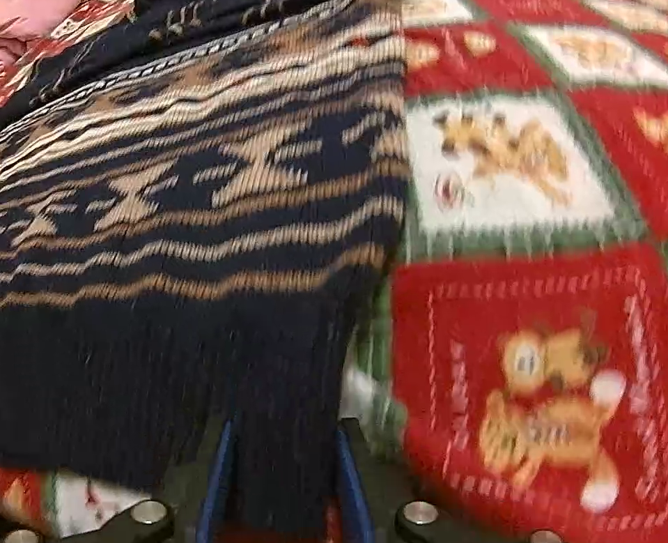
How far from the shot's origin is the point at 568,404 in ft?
0.342

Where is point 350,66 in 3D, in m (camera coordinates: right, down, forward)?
(0.011, -0.112, 0.216)

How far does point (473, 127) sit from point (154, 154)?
166 millimetres

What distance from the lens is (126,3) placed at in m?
0.651

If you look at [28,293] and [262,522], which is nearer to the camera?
[262,522]

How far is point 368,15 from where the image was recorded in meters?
0.242

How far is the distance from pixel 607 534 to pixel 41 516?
0.225 meters

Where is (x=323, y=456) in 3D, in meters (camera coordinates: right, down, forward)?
(-0.002, 0.051, 0.111)

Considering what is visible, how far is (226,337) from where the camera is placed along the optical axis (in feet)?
0.451

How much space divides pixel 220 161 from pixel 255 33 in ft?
0.579

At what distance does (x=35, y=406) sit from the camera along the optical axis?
153 millimetres

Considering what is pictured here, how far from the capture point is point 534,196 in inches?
5.65

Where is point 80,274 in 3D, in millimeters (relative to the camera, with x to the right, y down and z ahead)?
(-118, -1, 176)

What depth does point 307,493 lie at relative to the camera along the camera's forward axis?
10.8cm

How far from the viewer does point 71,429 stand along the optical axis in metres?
0.144

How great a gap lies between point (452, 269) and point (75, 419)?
15.6 cm

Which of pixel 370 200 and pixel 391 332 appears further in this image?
pixel 370 200

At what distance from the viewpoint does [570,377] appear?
0.108 m

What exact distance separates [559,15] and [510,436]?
11.19 inches

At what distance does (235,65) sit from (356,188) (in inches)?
6.81

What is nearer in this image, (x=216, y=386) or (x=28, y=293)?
(x=216, y=386)

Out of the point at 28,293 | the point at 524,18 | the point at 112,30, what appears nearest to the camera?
the point at 28,293

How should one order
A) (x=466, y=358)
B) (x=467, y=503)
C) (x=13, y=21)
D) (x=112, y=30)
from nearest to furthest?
(x=467, y=503), (x=466, y=358), (x=112, y=30), (x=13, y=21)
